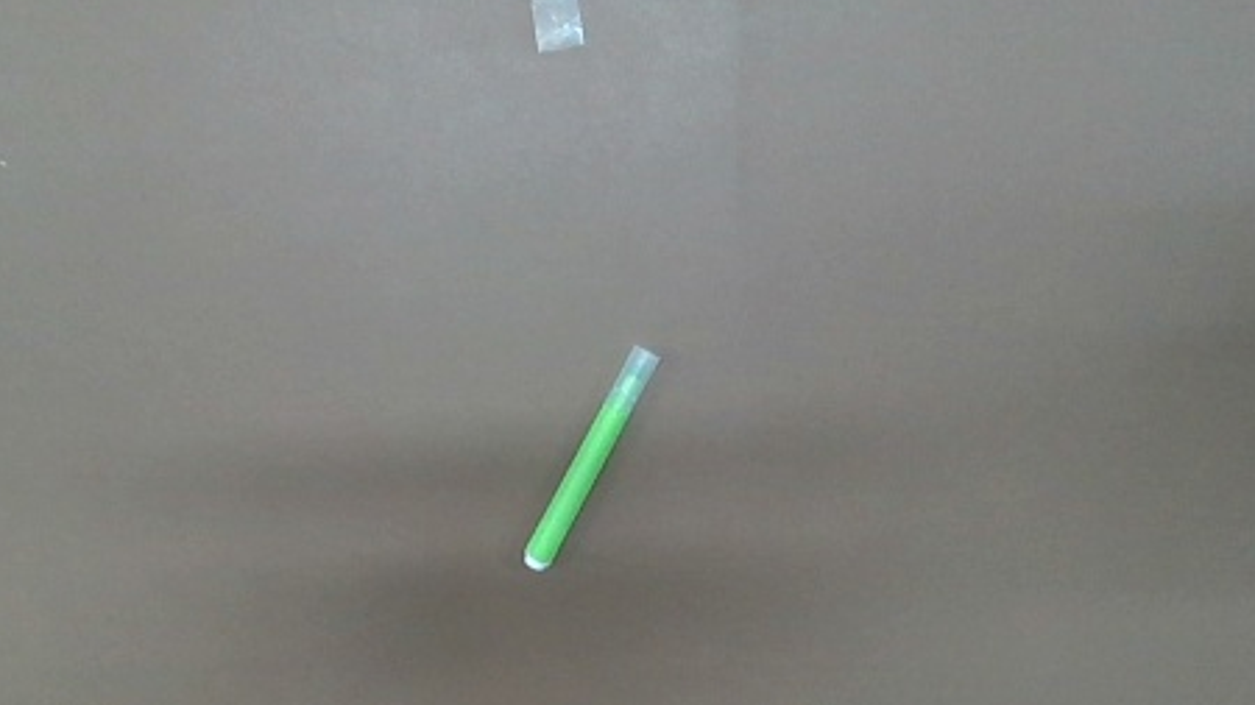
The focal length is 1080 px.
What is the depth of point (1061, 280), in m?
0.557
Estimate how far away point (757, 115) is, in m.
0.554
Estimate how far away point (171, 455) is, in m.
0.587
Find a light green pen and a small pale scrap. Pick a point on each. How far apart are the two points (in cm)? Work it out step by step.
Light green pen: at (609, 422), depth ≈ 56.4 cm
Small pale scrap: at (553, 4), depth ≈ 55.1 cm
Difference in the image plane ≈ 21.6 cm
Depth difference = 56.4 - 55.1 = 1.3 cm
Distance = √(difference in the image plane² + depth difference²) = √(21.6² + 1.3²) = 21.6 cm
